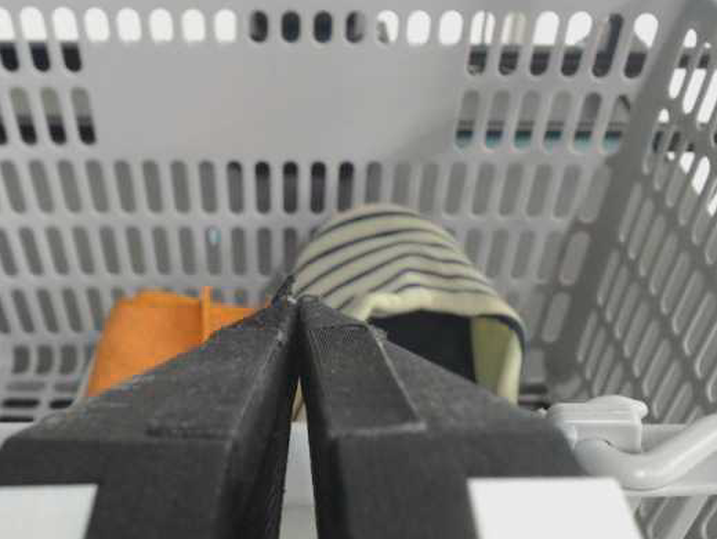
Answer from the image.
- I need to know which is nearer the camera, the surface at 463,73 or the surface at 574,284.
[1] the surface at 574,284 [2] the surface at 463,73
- 2
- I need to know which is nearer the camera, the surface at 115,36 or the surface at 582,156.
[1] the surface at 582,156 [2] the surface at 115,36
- 2
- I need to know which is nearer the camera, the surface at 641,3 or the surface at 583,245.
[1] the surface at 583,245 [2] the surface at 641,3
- 2
